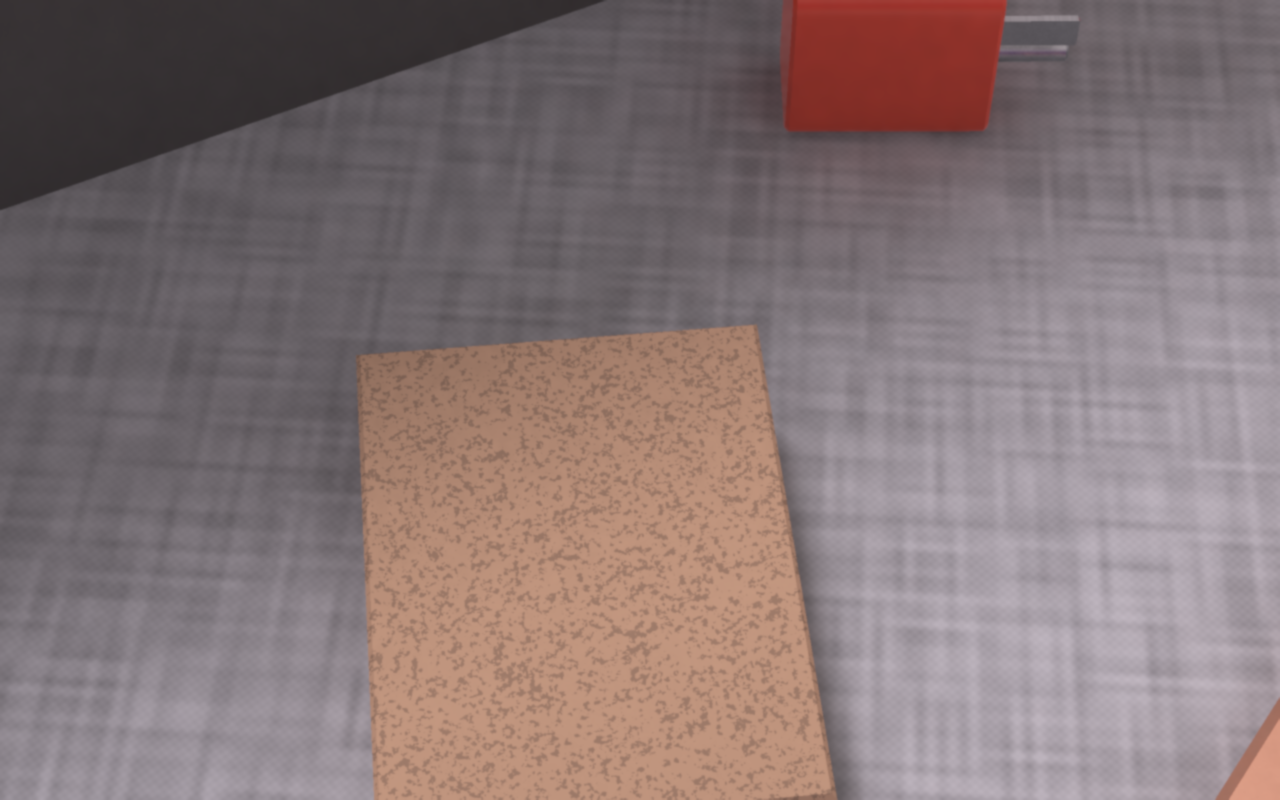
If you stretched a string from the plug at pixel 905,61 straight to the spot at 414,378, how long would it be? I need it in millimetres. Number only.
119
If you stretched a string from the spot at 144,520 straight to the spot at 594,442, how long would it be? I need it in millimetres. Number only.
83
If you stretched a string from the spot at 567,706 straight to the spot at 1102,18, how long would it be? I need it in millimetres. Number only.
210
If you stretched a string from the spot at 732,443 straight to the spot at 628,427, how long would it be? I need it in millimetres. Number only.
18
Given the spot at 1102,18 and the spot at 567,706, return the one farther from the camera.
spot at 1102,18
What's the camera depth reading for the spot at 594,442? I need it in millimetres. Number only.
420
